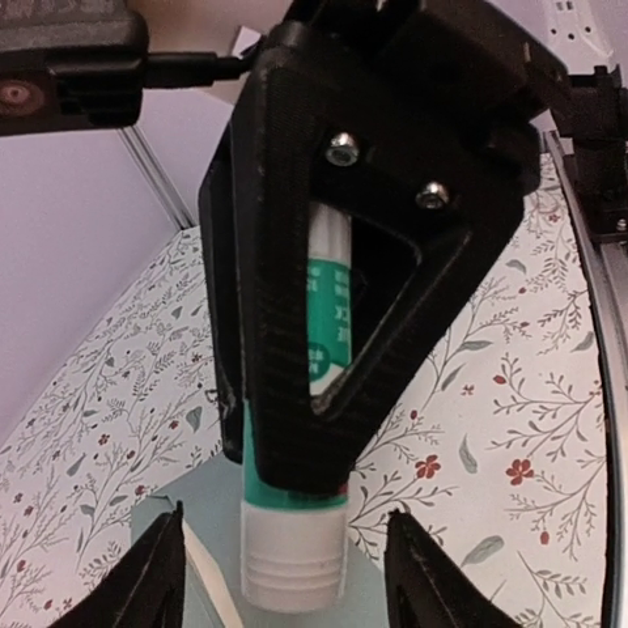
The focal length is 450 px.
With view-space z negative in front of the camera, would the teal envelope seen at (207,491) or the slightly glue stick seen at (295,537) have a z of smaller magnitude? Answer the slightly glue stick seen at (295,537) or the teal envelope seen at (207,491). the slightly glue stick
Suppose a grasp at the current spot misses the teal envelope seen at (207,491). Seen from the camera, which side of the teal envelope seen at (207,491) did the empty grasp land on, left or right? right
